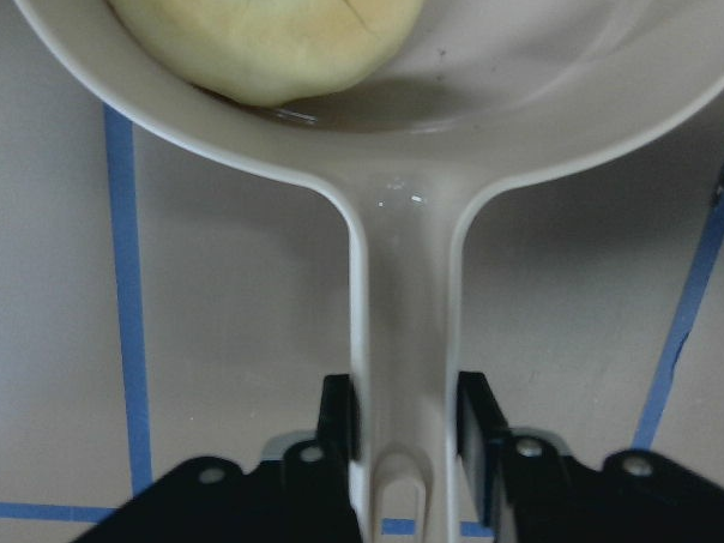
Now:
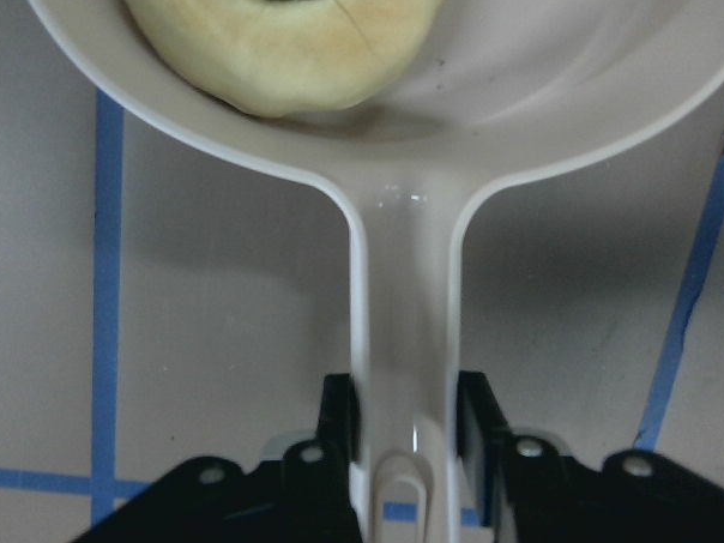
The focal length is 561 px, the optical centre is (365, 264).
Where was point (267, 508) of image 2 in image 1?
on the gripper
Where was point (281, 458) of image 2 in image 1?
on the gripper
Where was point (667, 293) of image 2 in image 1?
[664, 320]
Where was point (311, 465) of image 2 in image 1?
on the gripper
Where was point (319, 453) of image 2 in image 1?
on the gripper
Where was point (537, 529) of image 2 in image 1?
on the gripper
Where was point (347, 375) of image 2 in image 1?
on the gripper
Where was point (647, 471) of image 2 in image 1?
on the gripper
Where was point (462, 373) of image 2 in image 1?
on the gripper
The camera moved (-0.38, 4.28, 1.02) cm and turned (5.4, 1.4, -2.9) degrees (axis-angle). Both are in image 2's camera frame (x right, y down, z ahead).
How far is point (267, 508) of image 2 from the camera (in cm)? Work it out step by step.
Match in image 1: it moves with the camera, so can't triangulate
Depth by eye ≈ 9.9 cm
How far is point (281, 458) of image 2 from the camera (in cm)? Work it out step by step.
Match in image 1: it moves with the camera, so can't triangulate
Depth by eye ≈ 10.8 cm
